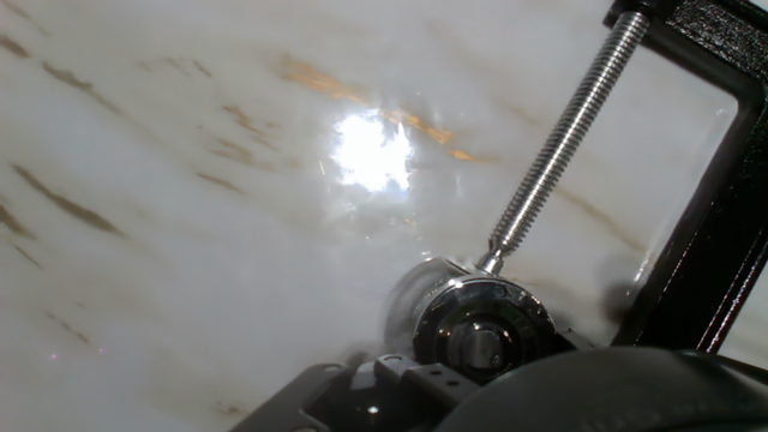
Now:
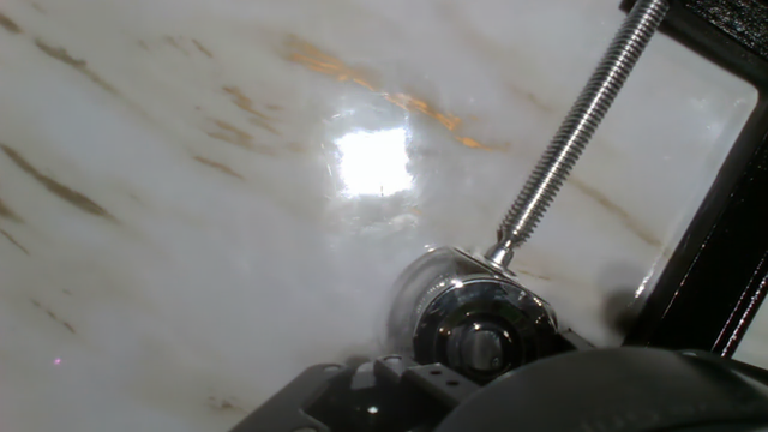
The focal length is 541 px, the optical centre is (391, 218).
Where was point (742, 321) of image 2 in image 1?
[723, 323]
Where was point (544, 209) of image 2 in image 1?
[532, 219]
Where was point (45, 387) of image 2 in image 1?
[58, 395]
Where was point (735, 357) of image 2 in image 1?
[720, 353]
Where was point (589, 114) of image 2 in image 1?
[574, 128]
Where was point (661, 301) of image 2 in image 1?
[648, 302]
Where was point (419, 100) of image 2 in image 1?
[412, 115]
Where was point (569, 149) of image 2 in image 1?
[555, 162]
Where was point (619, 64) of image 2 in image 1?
[602, 79]
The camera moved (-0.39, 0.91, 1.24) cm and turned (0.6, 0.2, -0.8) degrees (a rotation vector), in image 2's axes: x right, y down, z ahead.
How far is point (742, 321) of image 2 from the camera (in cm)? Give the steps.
Match in image 1: (723, 323)
Lens distortion: small
Corrected for the turn = (723, 323) rotated by (-0.6, -0.2, 0.8) degrees = (720, 333)
Parallax in x = 720 - 742 = -22 px
Pixels from centre = 720 - 391 = 329 px
Depth = (focal length * move right - pixels from centre * move ahead) / parallax = (541 * (-0.39) - 329 * 1.24) / (-22) = (-210.99 - 407.96) / (-22) = -618.95 / (-22) = 28.1 cm
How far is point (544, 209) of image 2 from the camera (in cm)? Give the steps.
Match in image 1: (532, 219)
Lens distortion: small
Corrected for the turn = (532, 219) rotated by (-0.6, -0.2, 0.8) degrees = (530, 227)
Parallax in y = 227 - 209 = 18 px
Pixels from centre = 227 - 218 = 9 px
Depth = (focal length * move down - pixels from centre * move ahead) / parallax = (541 * 0.91 - 9 * 1.24) / 18 = (492.31 - 11.16) / 18 = 481.15 / 18 = 26.7 cm
